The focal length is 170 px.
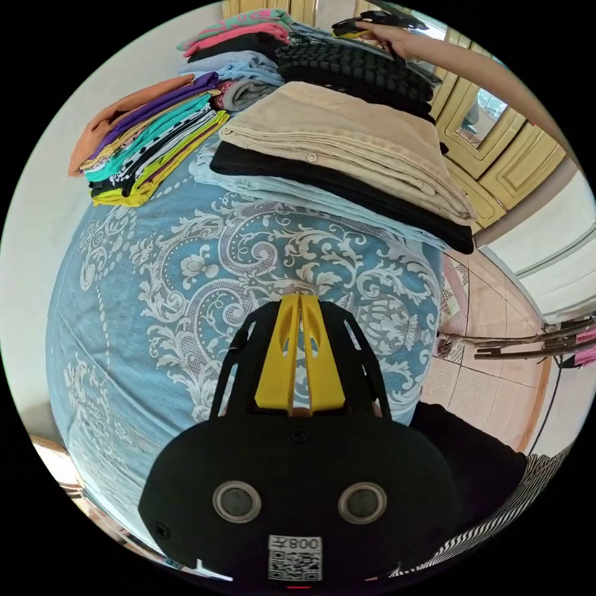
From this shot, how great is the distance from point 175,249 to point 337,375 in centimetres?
28.2

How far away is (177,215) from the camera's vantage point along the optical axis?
236 mm

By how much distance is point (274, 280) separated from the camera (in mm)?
215

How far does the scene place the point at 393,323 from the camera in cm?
20.1

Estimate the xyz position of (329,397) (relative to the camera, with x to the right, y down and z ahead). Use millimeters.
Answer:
(12, 38, 63)

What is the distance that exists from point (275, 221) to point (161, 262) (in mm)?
190

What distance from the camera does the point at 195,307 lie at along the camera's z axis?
20.6cm

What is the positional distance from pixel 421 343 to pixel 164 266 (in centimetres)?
38.7

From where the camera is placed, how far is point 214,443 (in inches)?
1.64

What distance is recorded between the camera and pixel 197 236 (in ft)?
0.739

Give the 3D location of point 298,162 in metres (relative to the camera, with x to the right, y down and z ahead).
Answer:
(-0.001, -0.175, 0.175)

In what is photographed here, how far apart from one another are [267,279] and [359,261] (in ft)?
0.398

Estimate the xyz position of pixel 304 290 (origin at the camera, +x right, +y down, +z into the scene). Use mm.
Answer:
(5, -15, 215)

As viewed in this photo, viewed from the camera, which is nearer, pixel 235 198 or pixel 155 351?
pixel 155 351

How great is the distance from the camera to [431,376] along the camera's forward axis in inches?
30.83

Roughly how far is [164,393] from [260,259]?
23.7 cm

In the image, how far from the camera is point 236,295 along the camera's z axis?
21.0cm

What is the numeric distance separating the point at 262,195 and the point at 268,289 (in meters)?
0.152

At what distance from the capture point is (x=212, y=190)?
0.802 ft

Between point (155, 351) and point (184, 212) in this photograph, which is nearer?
point (155, 351)
